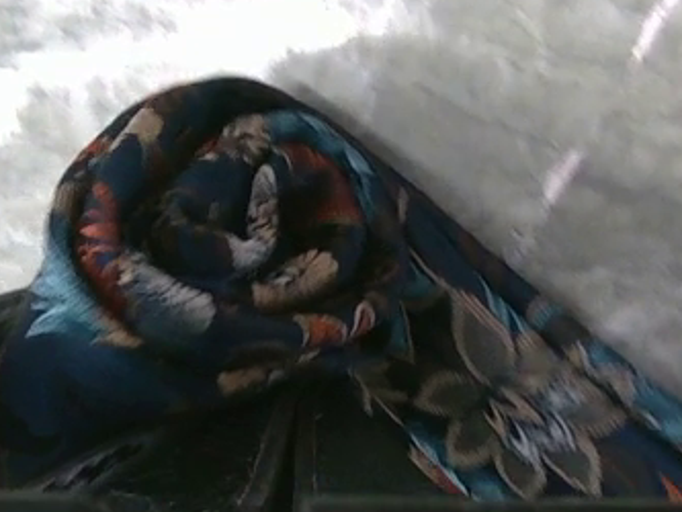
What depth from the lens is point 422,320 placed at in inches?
4.95

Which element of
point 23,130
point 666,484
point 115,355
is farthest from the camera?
point 23,130

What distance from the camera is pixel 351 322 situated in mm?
107

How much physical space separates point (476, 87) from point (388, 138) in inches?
0.68

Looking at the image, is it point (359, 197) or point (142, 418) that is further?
point (359, 197)

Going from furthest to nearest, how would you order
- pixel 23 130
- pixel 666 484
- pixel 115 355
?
1. pixel 23 130
2. pixel 666 484
3. pixel 115 355

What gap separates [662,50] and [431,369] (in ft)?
0.186

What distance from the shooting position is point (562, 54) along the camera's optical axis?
11.3cm

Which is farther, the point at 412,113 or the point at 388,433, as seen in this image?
the point at 412,113

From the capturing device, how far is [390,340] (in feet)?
0.402

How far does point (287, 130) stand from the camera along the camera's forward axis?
12.0 centimetres

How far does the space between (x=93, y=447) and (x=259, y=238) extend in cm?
3.3

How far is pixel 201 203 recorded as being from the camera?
103 mm

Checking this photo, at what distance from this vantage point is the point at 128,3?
14.7 cm

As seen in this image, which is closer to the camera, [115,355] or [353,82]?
[115,355]

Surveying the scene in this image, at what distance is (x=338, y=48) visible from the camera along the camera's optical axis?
0.424 feet

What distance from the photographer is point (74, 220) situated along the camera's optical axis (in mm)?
92

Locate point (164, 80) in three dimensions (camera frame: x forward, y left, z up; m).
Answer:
(0.150, 0.033, 0.033)

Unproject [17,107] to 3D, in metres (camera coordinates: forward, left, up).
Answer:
(0.172, 0.070, 0.032)

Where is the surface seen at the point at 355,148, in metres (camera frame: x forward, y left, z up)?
(0.127, -0.002, 0.017)

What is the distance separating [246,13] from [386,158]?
0.034 m

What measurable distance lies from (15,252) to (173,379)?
11.7cm
